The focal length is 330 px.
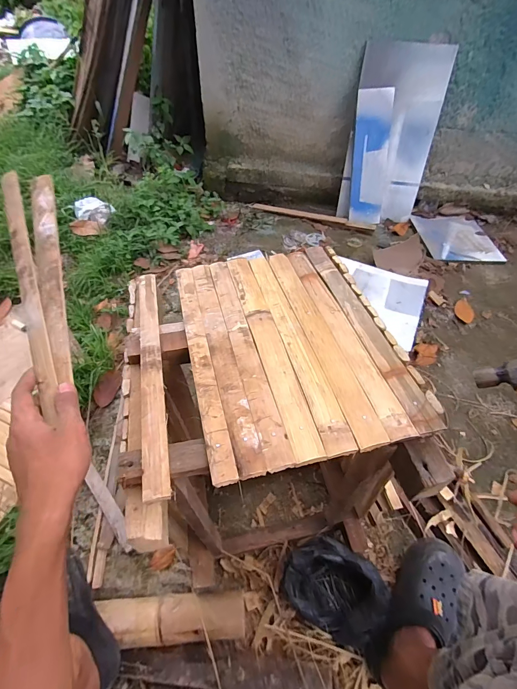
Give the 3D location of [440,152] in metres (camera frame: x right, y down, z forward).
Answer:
(0.817, -0.860, 1.498)

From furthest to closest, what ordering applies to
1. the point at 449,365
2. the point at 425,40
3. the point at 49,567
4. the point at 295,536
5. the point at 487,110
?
the point at 487,110, the point at 425,40, the point at 449,365, the point at 295,536, the point at 49,567

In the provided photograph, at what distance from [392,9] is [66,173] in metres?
1.562

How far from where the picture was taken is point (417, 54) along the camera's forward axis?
1243mm

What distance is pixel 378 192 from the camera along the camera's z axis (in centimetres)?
148.7

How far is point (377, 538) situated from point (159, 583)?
0.494 m

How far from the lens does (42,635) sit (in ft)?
0.873

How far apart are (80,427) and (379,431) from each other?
1.042ft

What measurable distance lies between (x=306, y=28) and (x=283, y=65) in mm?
138

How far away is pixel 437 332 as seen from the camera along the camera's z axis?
1.148 metres

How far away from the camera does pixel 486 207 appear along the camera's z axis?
155.2 centimetres

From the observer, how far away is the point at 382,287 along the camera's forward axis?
125.1 centimetres

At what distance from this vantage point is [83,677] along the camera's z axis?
516 millimetres

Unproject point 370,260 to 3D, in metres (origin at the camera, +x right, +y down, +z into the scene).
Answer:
(0.454, -0.341, 1.349)

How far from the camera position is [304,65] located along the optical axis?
134.2 cm

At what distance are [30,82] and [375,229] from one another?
2218 millimetres

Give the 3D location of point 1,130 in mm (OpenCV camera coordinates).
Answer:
(-1438, -1195, 1867)

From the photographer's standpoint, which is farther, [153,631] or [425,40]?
[425,40]

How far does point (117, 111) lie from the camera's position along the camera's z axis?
1.783 metres

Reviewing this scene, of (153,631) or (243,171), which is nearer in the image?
(153,631)

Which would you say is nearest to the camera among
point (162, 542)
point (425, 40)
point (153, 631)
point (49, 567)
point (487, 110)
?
point (49, 567)

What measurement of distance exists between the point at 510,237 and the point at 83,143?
7.321 ft
